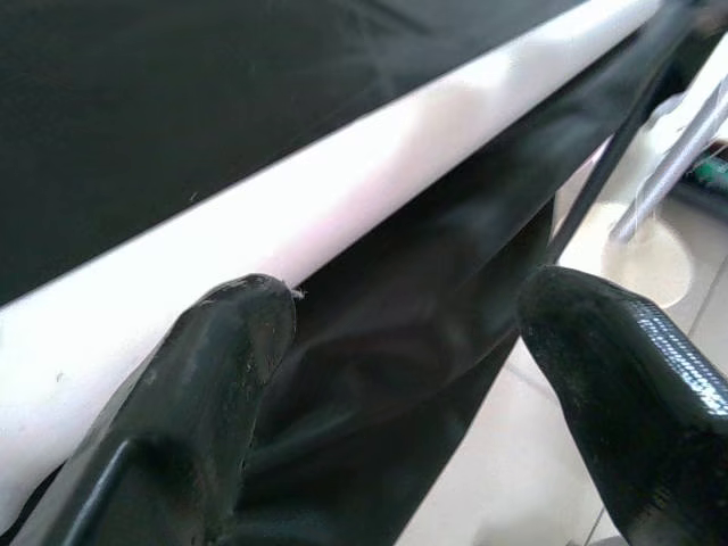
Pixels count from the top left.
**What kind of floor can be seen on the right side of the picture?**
Light-coloured tiles

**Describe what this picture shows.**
Two black gripper fingers are in front of a white bar and some dark, smooth material, with a pale tiled floor in view on the right.

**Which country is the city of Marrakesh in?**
Marrakesh is in Morocco.

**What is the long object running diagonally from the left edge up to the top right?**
A white bar or tube

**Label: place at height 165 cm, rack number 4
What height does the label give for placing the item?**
165 cm

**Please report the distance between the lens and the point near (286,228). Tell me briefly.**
That's 6.2 inches.

